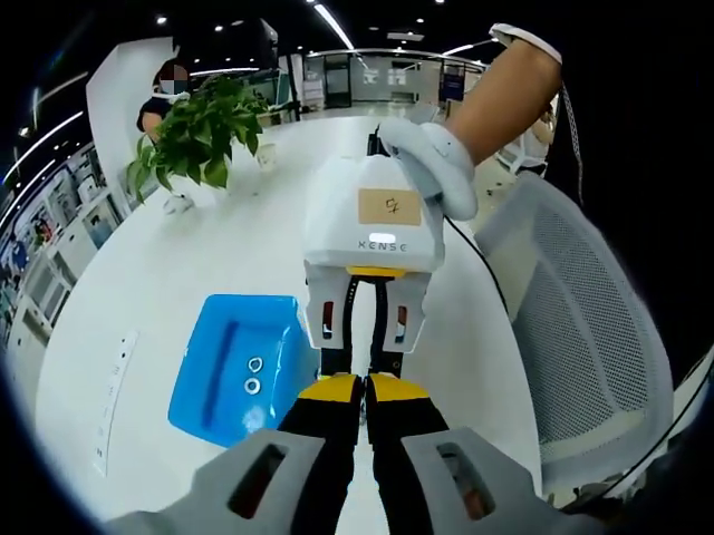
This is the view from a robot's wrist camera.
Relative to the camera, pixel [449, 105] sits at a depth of 392.0 cm.
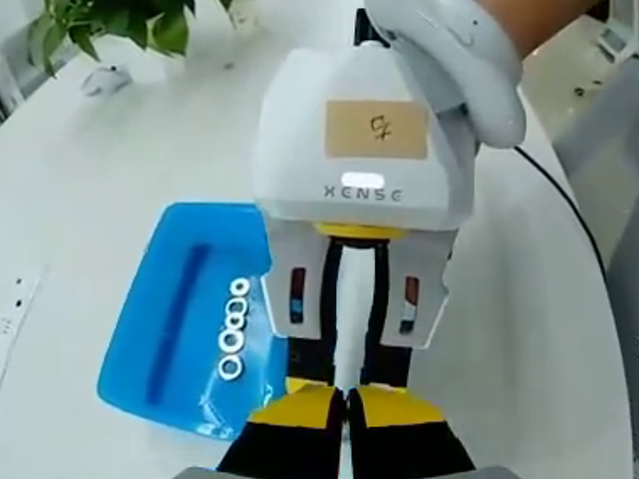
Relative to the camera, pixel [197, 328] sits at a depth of 26.2 cm.
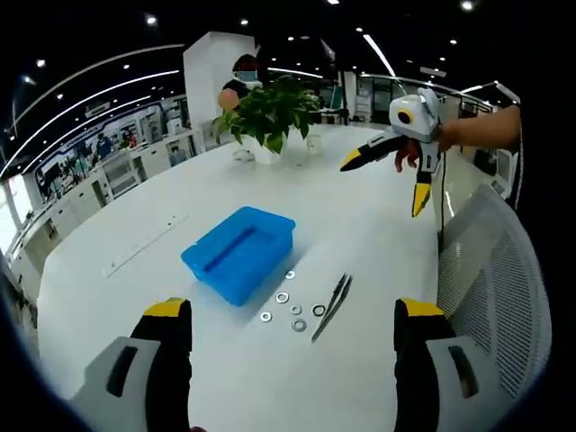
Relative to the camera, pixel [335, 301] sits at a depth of 24.5 cm.
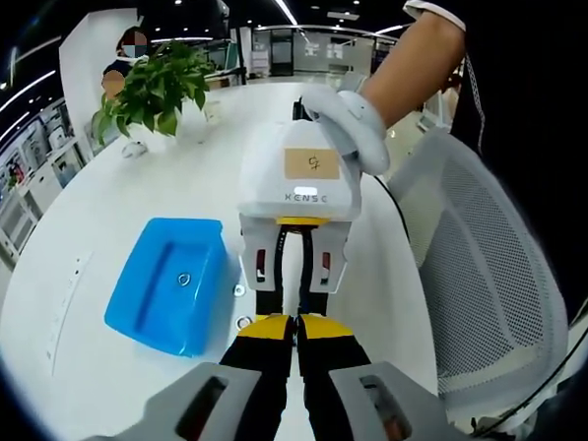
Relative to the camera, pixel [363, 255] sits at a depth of 27.6 cm.
